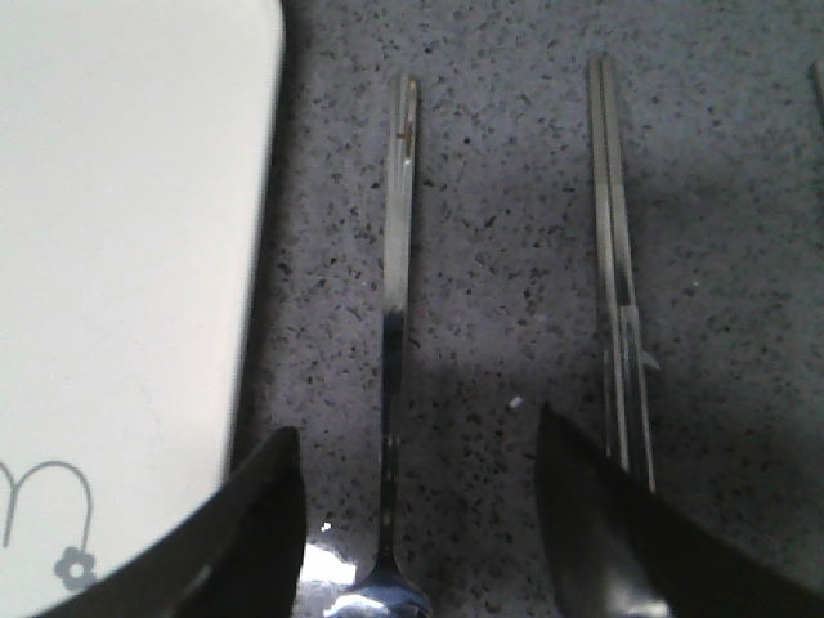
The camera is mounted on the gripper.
Question: Compared to the spoon @ (388, 595), does the slim silver utensil @ (625, 380) lie to the left or the right in this wrist-camera image?
Answer: right

Question: To drag the slim silver utensil @ (625, 380) across to the spoon @ (388, 595), does it go up or down in the image?
Answer: down

